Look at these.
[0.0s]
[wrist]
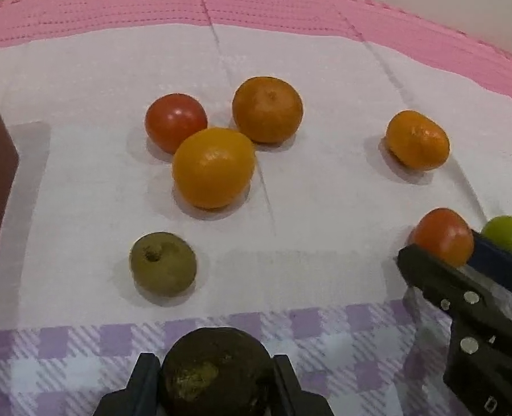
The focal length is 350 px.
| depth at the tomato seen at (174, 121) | 0.159m |
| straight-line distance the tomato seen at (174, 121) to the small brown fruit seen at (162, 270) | 0.076m |
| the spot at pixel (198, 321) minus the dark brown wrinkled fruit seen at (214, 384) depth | 0.034m |
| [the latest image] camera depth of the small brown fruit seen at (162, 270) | 0.117m |
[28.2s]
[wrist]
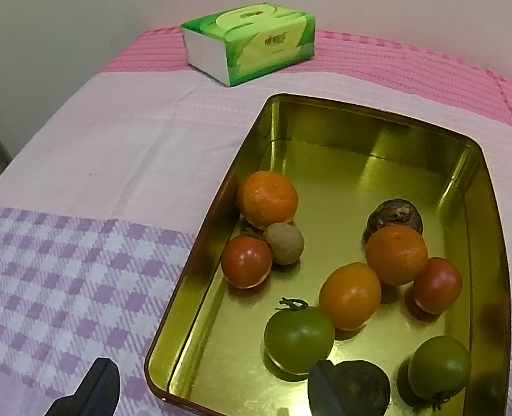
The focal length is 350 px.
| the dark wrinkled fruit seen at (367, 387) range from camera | 0.145m |
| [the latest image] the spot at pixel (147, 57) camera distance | 0.457m |
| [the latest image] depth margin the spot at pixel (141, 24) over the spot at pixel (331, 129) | 0.259m |
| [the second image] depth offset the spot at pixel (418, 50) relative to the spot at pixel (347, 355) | 0.266m |
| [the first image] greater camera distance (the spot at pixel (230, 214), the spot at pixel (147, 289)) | the spot at pixel (230, 214) |
